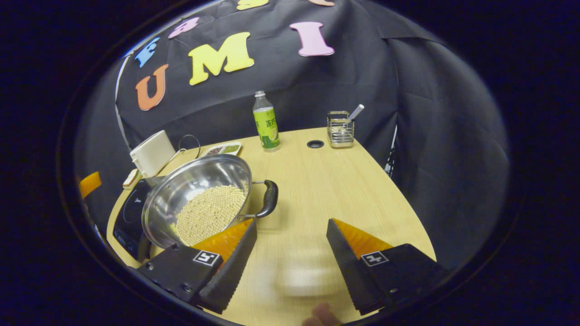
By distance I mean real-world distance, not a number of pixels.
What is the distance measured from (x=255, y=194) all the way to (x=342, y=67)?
70.7 cm

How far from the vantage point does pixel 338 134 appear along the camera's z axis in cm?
39.5

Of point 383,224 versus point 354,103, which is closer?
point 383,224

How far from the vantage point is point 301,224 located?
0.743 ft

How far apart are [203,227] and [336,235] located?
0.796 feet

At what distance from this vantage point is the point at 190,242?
18.5 cm

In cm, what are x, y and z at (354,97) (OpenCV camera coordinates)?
(31.3, -38.6, 59.6)

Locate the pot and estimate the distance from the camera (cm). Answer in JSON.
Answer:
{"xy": [199, 199], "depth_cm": 29.0}

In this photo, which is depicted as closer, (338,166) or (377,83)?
(338,166)

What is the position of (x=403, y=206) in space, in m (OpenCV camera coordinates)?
(0.212, 0.085, 0.205)

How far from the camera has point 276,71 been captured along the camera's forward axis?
1.747 feet

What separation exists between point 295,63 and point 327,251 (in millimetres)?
753

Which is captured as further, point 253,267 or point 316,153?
point 316,153

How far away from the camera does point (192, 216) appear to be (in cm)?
24.4

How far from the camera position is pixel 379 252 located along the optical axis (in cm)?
6.6

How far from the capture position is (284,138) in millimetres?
543

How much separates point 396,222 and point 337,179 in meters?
0.166

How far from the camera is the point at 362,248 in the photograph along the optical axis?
0.082 meters
